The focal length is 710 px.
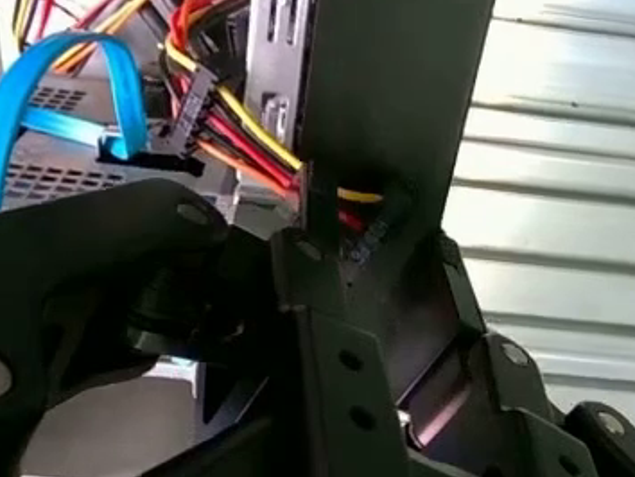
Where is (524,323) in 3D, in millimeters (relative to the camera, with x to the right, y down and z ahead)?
(117, 48, 399)

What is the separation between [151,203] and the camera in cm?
10.9

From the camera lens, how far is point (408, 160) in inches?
6.31

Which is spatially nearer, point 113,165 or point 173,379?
point 113,165

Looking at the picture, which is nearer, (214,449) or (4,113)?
(214,449)

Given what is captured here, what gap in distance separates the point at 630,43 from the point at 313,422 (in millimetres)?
300

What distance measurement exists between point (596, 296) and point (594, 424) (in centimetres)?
29.5

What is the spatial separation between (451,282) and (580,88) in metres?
0.226

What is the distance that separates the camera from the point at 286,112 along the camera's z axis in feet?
0.523

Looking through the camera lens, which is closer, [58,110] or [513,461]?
[513,461]

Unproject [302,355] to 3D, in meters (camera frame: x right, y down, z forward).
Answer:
(-0.002, 0.015, 0.090)

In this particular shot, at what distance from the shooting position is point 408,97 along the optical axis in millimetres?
154

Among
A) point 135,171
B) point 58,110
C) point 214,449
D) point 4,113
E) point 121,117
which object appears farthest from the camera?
point 58,110

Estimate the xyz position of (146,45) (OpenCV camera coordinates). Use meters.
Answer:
(-0.073, -0.082, 0.309)

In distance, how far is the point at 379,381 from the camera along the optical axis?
0.300 ft

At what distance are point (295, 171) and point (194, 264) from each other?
56 mm

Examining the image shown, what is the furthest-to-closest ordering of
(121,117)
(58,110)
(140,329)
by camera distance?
(58,110), (121,117), (140,329)

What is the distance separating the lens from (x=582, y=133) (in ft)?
1.128

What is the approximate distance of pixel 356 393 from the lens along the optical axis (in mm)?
87

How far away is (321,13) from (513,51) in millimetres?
202

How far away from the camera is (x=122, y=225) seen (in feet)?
0.331

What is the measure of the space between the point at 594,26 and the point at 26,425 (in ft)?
1.029

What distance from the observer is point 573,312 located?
0.396 meters
